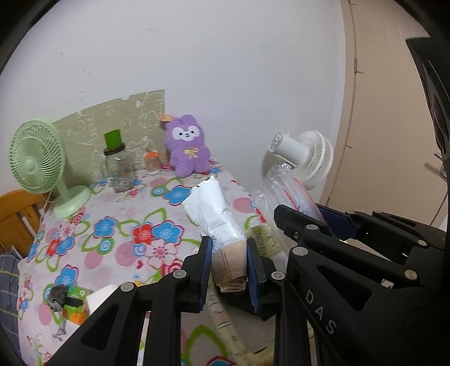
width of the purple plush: 4.7 in
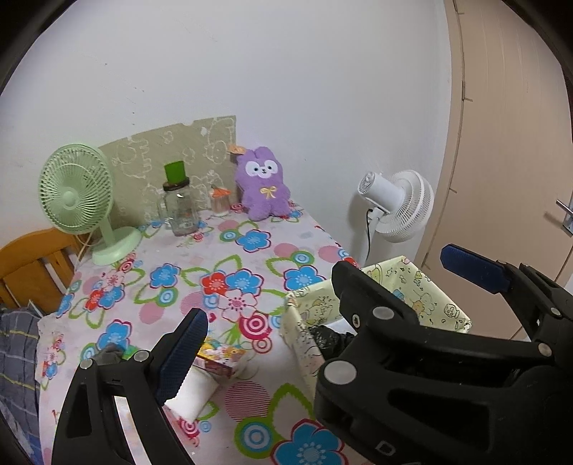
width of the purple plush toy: 4.6 in
